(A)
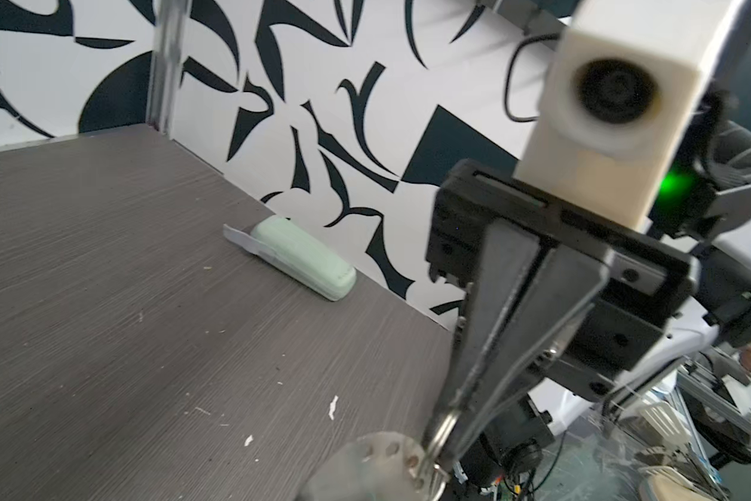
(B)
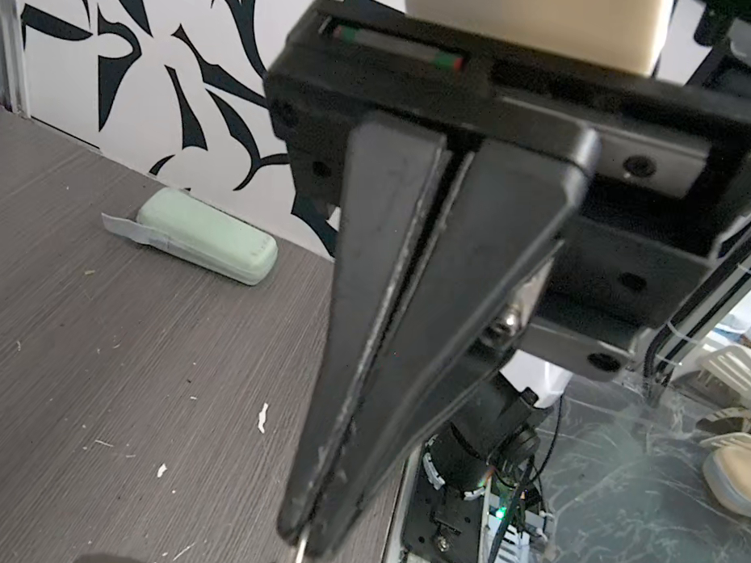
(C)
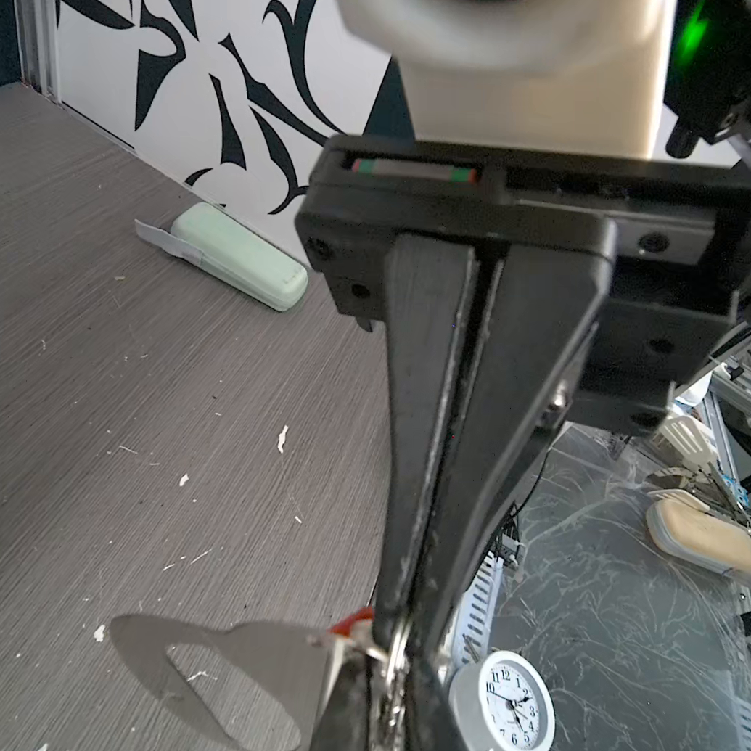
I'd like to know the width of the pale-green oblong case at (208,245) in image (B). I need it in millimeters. 77 millimeters
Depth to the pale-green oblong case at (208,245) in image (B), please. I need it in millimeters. 654 millimeters
